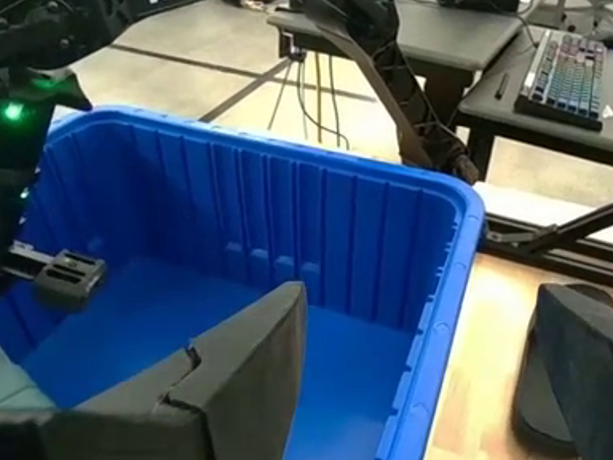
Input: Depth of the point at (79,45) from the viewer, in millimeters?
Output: 341 mm or so.
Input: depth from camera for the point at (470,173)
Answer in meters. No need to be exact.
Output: Maybe 0.67 m.
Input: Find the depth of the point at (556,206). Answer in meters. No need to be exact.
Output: Close to 0.75 m.
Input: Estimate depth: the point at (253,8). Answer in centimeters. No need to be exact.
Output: It's roughly 419 cm from the lens.
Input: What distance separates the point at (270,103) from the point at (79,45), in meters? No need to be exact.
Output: About 2.69 m.
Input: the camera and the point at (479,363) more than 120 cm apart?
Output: no
